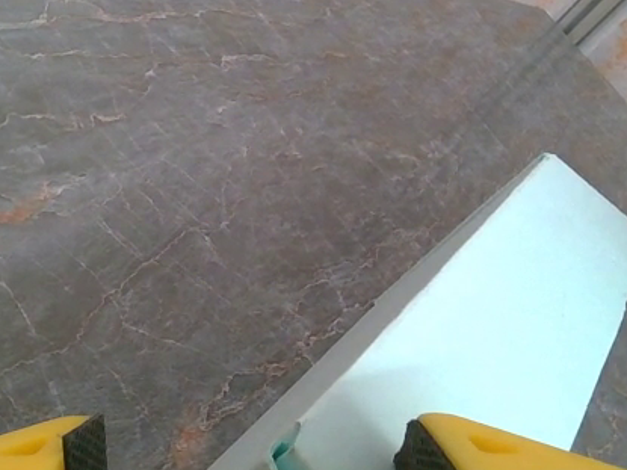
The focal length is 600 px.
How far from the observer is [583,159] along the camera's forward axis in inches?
19.05

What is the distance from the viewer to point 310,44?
0.376 meters

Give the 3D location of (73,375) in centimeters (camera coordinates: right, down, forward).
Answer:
(-7.5, 4.4, 17.9)

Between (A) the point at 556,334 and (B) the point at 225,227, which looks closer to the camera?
(A) the point at 556,334

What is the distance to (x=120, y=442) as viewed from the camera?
6.93 inches

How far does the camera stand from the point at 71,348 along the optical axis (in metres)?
0.184

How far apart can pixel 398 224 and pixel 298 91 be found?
0.095 metres

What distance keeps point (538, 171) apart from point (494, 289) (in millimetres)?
62

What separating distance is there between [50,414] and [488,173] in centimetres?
30.7

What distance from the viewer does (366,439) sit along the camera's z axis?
0.098m

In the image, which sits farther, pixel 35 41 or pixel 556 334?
pixel 35 41

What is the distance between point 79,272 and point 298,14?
0.259 metres

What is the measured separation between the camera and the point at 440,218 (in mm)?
334

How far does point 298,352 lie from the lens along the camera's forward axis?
231 mm

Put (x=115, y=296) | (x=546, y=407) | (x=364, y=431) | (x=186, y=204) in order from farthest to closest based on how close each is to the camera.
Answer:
1. (x=186, y=204)
2. (x=115, y=296)
3. (x=546, y=407)
4. (x=364, y=431)

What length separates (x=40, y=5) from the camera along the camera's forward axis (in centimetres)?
26.9

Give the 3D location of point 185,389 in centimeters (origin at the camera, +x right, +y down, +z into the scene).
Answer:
(-4.3, 5.2, 19.8)

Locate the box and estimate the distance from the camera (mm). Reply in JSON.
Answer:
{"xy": [497, 315], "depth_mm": 134}
